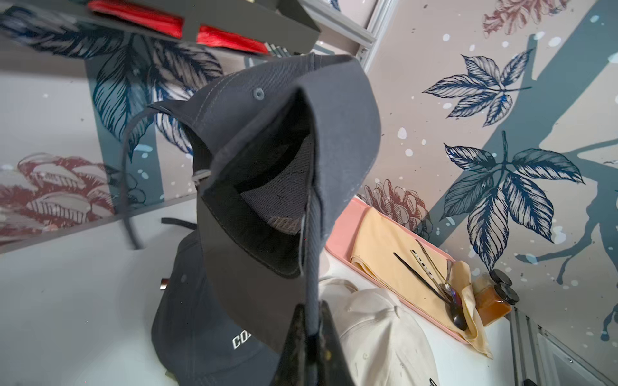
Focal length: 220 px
What's the camera's distance to the spot at [80, 355]? Reply in plain English. Answer: 0.257 m, roughly.
What's the distance to the spot at [100, 136] from the camera position? Reply in plain English. Answer: 0.360 m.
What's nearer the camera in this picture, the spot at [540, 334] or the spot at [112, 168]? Reply in plain English. Answer: The spot at [112, 168], by the look of it.
Camera-to-spot at [66, 250] range? Reply in plain English. Answer: Around 0.334 m.
The spot at [135, 236] and the spot at [529, 100]: which one is nearer to the camera? Reply in plain English. Answer: I'd say the spot at [135, 236].
what is distance between the spot at [529, 100] and the spot at [540, 334]
Reply in plain English. Answer: They're about 0.564 m apart.
